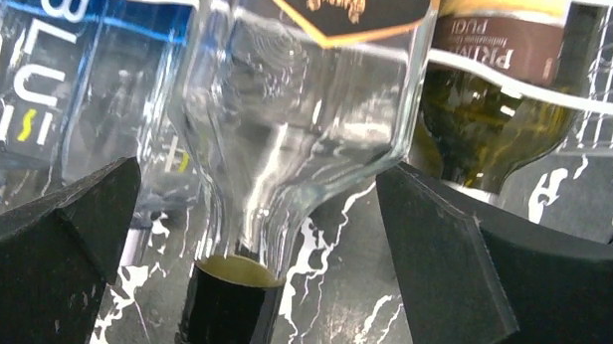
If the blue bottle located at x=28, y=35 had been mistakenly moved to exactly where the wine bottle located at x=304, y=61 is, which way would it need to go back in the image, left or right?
left
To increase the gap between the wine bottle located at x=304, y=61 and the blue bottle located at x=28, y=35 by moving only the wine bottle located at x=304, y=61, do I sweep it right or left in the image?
right
